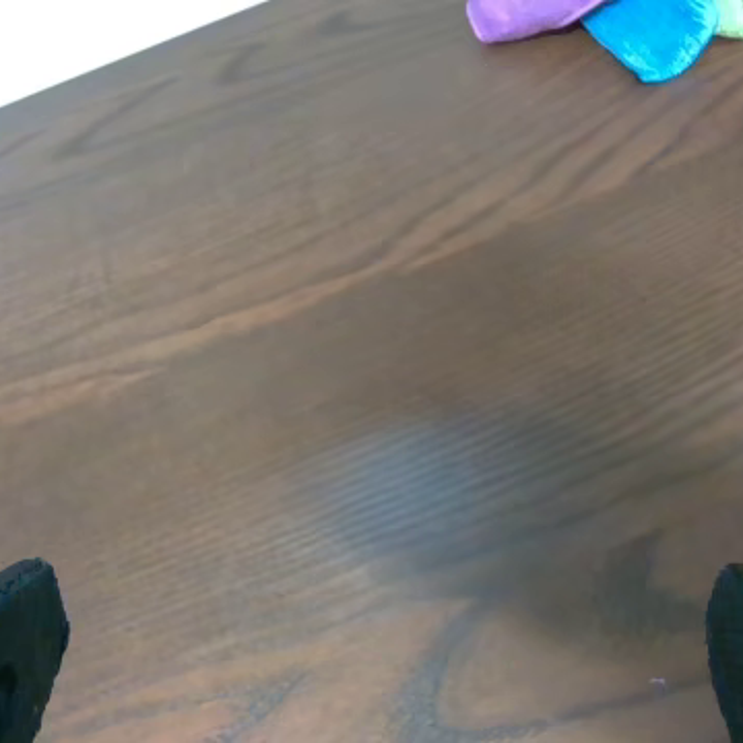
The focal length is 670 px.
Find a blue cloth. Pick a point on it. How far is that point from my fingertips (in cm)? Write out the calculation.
Where the fingertips would meet: pixel (374, 614), depth ≈ 9.5 cm
Blue cloth: pixel (655, 31), depth ≈ 42.4 cm
Ahead = object depth - fingertip depth = 42.4 - 9.5 = 32.9 cm
Right of the fingertips ≈ 17.9 cm
Down from the fingertips ≈ -25.0 cm
Distance = √(ahead² + right² + down²) = √(32.9² + 17.9² + (-25.0)²) = 45.0 cm
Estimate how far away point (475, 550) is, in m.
0.284
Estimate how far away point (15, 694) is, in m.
0.085
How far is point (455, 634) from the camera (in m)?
0.267
